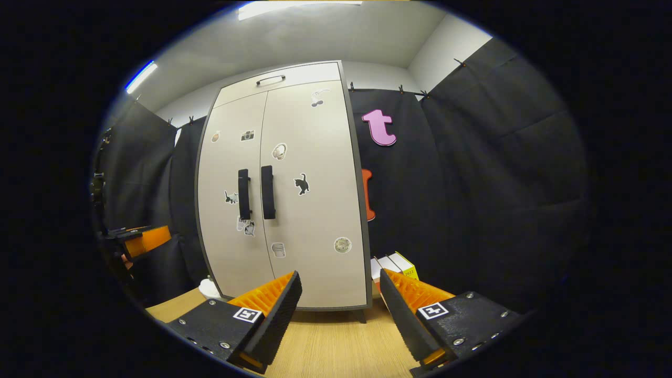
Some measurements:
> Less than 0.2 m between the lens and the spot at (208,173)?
nope
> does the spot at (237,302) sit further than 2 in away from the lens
yep
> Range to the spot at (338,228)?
420 mm
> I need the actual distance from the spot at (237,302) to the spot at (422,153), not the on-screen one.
1016 mm
